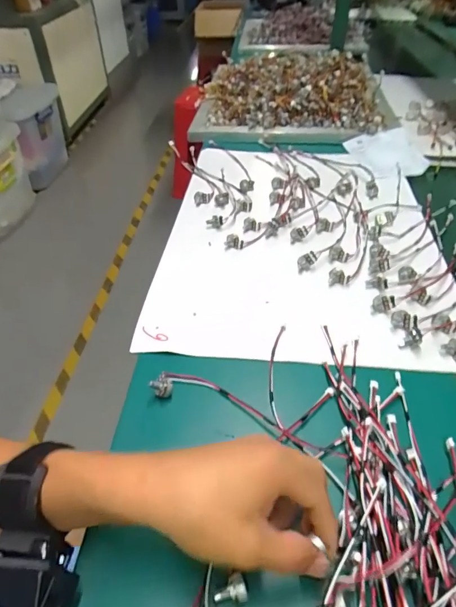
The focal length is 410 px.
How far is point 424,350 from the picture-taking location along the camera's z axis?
39.7 centimetres

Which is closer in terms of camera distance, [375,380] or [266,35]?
[375,380]

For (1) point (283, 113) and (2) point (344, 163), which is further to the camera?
(1) point (283, 113)

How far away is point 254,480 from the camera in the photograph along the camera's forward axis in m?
0.224

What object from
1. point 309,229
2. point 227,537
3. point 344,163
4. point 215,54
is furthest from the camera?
point 215,54

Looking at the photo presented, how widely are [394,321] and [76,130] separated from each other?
8.631 ft

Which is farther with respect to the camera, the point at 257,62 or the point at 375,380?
the point at 257,62

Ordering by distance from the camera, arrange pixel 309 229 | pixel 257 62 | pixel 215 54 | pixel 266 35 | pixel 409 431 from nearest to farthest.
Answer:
1. pixel 409 431
2. pixel 309 229
3. pixel 257 62
4. pixel 266 35
5. pixel 215 54

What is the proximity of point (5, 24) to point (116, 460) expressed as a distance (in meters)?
2.416

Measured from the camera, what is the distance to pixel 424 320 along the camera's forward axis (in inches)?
16.40

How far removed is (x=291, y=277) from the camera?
0.493 meters

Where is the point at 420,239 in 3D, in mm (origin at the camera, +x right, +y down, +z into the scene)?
(254, -85, 534)

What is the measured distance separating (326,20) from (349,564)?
1.497m

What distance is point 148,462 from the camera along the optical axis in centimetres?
24.2

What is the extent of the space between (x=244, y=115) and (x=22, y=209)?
4.753ft

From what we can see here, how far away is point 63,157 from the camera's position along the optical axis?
2103mm

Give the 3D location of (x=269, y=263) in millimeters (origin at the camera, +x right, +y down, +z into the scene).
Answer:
(52, -50, 514)

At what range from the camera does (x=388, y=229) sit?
545mm

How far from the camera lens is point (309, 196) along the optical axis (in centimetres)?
61.1

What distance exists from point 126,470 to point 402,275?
369 millimetres

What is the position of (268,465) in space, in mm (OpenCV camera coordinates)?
(24, 93, 234)

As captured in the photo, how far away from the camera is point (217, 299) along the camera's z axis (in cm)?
46.8

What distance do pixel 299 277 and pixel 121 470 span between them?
32.4 cm
